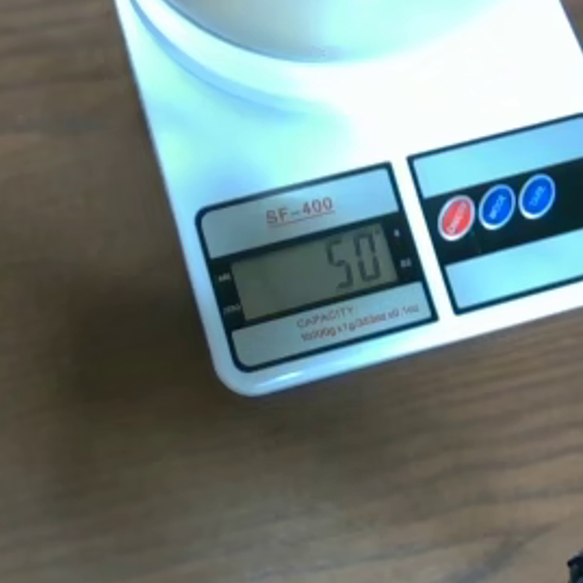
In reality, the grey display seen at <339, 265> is two centimetres wide.
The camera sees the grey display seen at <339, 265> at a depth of twenty-three centimetres.
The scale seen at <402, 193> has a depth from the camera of twenty-three centimetres.
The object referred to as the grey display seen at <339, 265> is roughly five centimetres long.
